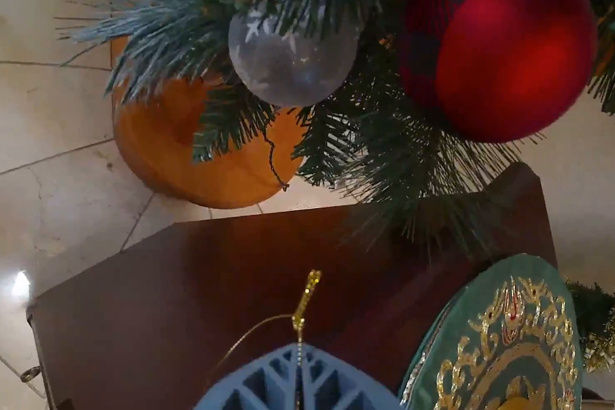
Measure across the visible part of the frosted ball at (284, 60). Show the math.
Real size: about 7.4 cm
Edge pixels: (230, 57), (353, 64)
Size in the image = sqrt((353 - 230)^2 + (64 - 57)^2) = 123 px
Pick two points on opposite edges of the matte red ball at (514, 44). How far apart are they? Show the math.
Real size: about 7.6 cm
Edge pixels: (397, 57), (597, 35)
Size in the image = sqrt((597 - 397)^2 + (57 - 35)^2) = 201 px
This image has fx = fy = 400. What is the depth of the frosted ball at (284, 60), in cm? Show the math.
Depth = focal length * real size / size in the image = 400 * 7.4 / 123 = 24.1 cm
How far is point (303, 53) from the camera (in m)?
0.22
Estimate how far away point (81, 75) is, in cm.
70.1
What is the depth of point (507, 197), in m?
0.24
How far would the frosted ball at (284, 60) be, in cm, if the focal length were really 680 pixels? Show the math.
Depth = focal length * real size / size in the image = 680 * 7.4 / 123 = 40.9 cm
